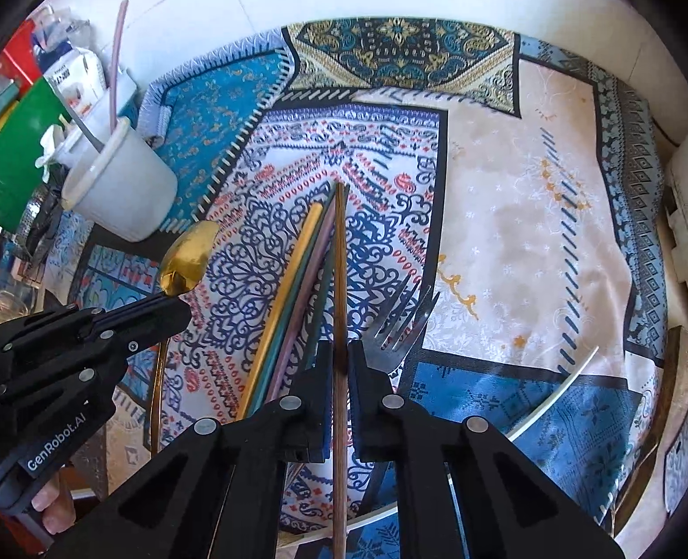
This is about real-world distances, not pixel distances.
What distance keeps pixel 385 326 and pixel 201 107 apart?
33.6 cm

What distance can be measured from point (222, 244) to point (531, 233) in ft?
0.697

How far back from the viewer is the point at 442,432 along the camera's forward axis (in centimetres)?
6.5

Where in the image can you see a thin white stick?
(563, 388)

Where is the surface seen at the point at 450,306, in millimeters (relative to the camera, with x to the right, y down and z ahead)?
(58, 14, 139)

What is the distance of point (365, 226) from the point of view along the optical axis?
164 mm

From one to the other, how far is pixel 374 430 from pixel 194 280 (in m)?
0.106

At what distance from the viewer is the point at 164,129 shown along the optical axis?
0.248 meters

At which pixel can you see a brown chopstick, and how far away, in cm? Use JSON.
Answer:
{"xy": [341, 265], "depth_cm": 14.2}

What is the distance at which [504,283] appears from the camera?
13.8cm

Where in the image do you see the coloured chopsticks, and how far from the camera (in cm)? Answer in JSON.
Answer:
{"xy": [299, 283], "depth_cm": 15.7}

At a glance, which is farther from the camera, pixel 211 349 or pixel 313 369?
pixel 211 349

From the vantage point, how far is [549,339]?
12.3cm

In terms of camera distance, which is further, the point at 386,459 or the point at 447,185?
the point at 447,185

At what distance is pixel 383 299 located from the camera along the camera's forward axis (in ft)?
0.477

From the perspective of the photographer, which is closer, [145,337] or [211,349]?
[145,337]

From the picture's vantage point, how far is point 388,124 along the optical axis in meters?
0.189

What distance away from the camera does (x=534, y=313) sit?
0.130 metres

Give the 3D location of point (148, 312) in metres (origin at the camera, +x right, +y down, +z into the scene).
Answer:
(-0.092, 0.015, 0.104)

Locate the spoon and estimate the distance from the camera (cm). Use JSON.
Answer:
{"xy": [189, 261], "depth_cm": 12.0}

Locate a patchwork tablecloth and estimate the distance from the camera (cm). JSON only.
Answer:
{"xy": [519, 221], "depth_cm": 14.8}

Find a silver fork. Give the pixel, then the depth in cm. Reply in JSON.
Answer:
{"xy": [387, 354], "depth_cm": 13.6}

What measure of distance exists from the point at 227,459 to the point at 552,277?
0.187 m
